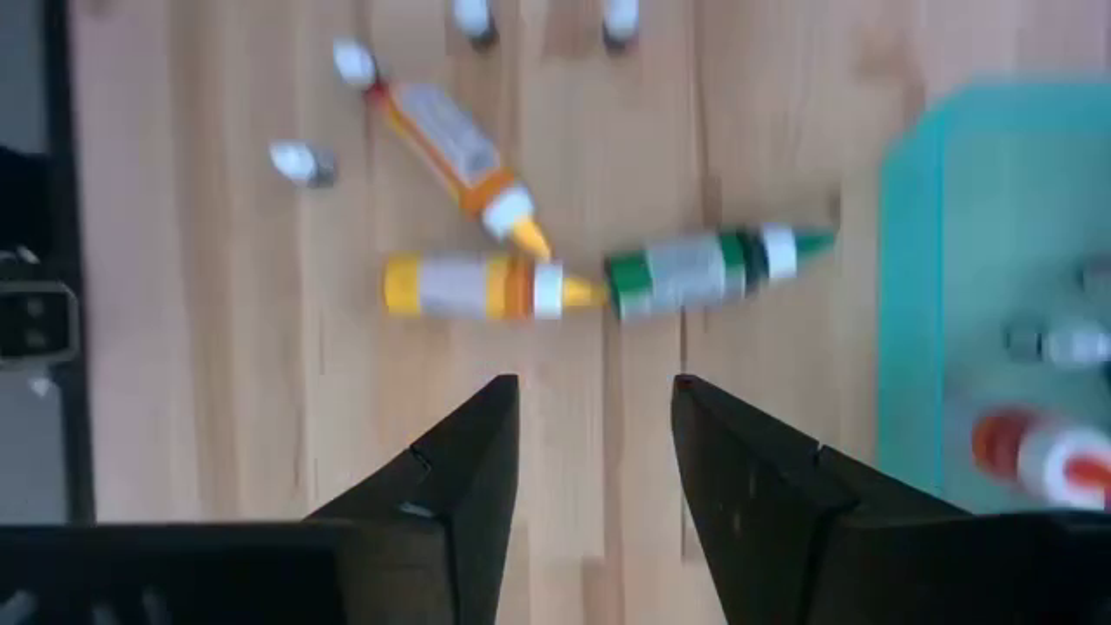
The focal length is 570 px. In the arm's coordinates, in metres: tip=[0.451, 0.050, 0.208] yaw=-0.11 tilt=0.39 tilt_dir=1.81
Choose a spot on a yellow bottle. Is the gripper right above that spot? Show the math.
Yellow bottle: pixel (473, 285)
Going straight down, the gripper lands at: (626, 345)
Gap right in the picture ≈ -0.077 m
Gap up in the picture ≈ 0.033 m
Picture right, in the arm's axes = (cos(yaw), sin(yaw)) = (cos(-0.11), sin(-0.11)) = (0.994, -0.110)
Picture up, in the arm's axes = (-sin(yaw), cos(yaw)) = (0.110, 0.994)
Move = gap right · picture right + gap up · picture up = -0.077 · (0.994, -0.110) + 0.033 · (0.110, 0.994) = (-0.073, 0.041) m
Goal = tip + move = (0.451, 0.050) + (-0.073, 0.041) = (0.378, 0.091) m
Distance to move = √((-0.073)² + 0.041²) = 0.084 m
Lined up (within 0.02 m)? 0.084 ≥ 0.02, so no
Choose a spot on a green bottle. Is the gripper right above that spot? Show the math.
Green bottle: pixel (712, 269)
Going straight down, the gripper lands at: (626, 345)
Gap right in the picture ≈ 0.043 m
Gap up in the picture ≈ 0.040 m
Picture right, in the arm's axes = (cos(yaw), sin(yaw)) = (cos(-0.11), sin(-0.11)) = (0.994, -0.110)
Picture up, in the arm's axes = (-sin(yaw), cos(yaw)) = (0.110, 0.994)
Move = gap right · picture right + gap up · picture up = 0.043 · (0.994, -0.110) + 0.040 · (0.110, 0.994) = (0.047, 0.035) m
Goal = tip + move = (0.451, 0.050) + (0.047, 0.035) = (0.498, 0.085) m
Distance to move = √(0.047² + 0.035²) = 0.059 m
Lined up (within 0.02 m)? 0.059 ≥ 0.02, so no
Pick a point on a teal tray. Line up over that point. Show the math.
Teal tray: pixel (972, 276)
Going straight down, the gripper lands at: (626, 345)
Gap right in the picture ≈ 0.186 m
Gap up in the picture ≈ 0.038 m
Picture right, in the arm's axes = (cos(yaw), sin(yaw)) = (cos(-0.11), sin(-0.11)) = (0.994, -0.110)
Picture up, in the arm's axes = (-sin(yaw), cos(yaw)) = (0.110, 0.994)
Move = gap right · picture right + gap up · picture up = 0.186 · (0.994, -0.110) + 0.038 · (0.110, 0.994) = (0.189, 0.017) m
Goal = tip + move = (0.451, 0.050) + (0.189, 0.017) = (0.640, 0.067) m
Distance to move = √(0.189² + 0.017²) = 0.190 m
Lined up to begin with (within 0.02 m)? 0.190 ≥ 0.02, so no
